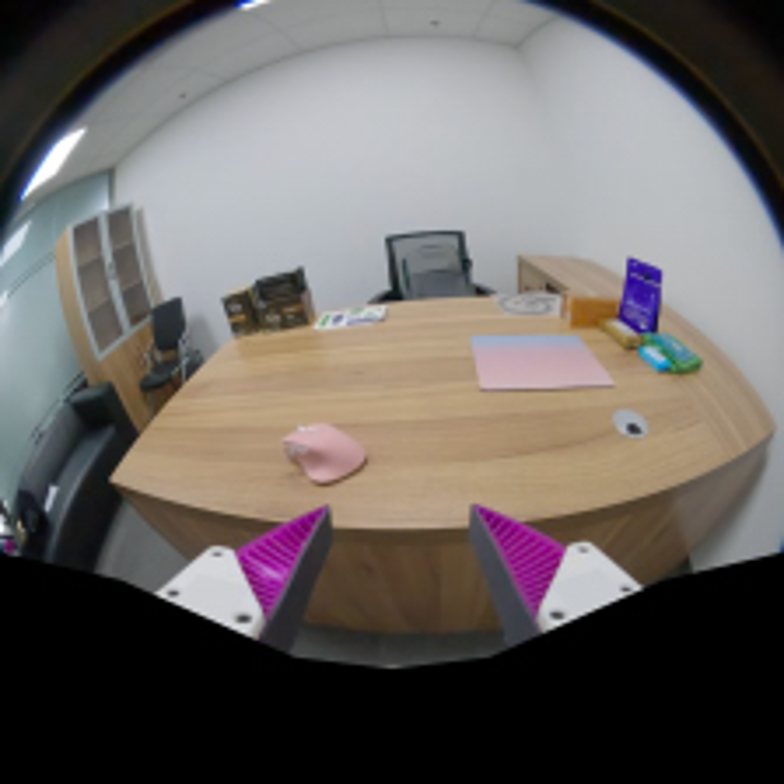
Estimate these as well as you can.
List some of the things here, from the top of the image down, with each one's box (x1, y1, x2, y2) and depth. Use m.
1. black chair: [371, 231, 494, 304], 1.431 m
2. wooden cabinet: [518, 256, 623, 318], 1.047 m
3. black box: [252, 270, 315, 332], 0.833 m
4. black box: [220, 287, 259, 336], 0.856 m
5. orange box: [567, 294, 620, 329], 0.626 m
6. black chair: [140, 298, 203, 416], 2.271 m
7. pink and blue mat: [472, 336, 612, 392], 0.552 m
8. pink computer mouse: [284, 424, 368, 483], 0.383 m

